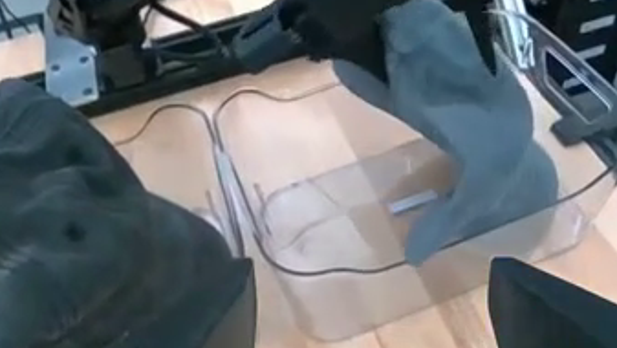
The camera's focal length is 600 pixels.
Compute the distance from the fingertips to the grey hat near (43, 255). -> 239 mm
